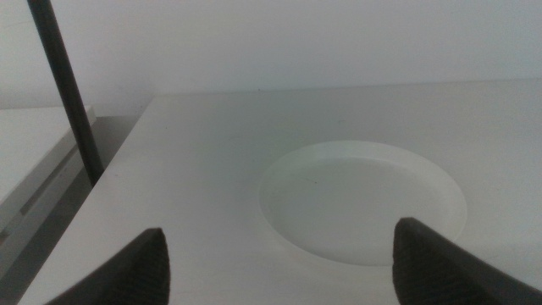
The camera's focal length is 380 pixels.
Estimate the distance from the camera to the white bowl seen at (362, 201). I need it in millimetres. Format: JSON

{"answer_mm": 377}

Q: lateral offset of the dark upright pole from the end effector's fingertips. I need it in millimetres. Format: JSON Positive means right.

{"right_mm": -210}

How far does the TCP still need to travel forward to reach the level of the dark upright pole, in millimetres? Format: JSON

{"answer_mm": 286}

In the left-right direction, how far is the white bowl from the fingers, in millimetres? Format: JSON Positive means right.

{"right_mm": 87}

